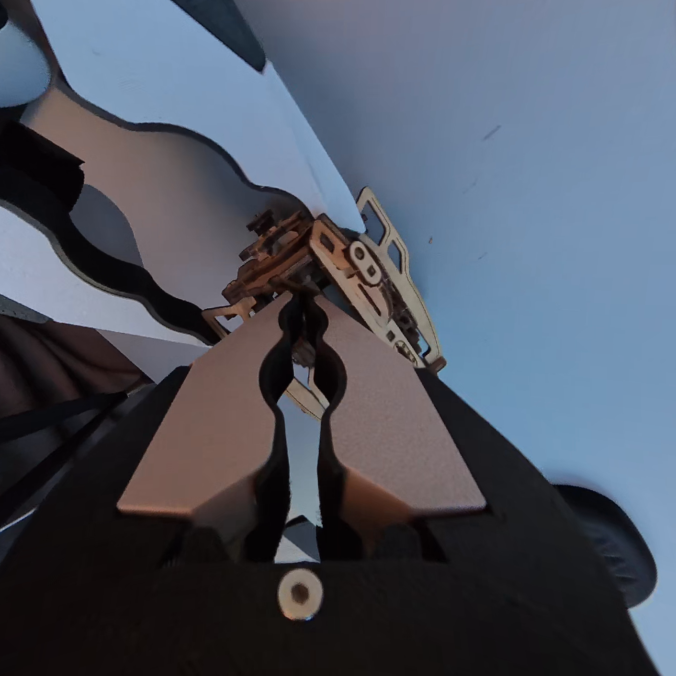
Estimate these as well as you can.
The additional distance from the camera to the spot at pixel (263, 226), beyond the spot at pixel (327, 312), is 0.039 m.
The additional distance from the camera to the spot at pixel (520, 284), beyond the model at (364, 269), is 0.067 m.
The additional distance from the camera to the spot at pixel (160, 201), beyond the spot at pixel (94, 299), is 0.077 m.
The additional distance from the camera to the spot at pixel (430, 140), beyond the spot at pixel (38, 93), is 0.067 m.
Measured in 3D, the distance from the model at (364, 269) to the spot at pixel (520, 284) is 0.102 m.
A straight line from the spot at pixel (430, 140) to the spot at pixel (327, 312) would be 0.094 m long.
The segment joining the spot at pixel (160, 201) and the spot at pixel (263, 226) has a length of 0.069 m.
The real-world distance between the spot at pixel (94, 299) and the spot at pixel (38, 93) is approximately 0.055 m.
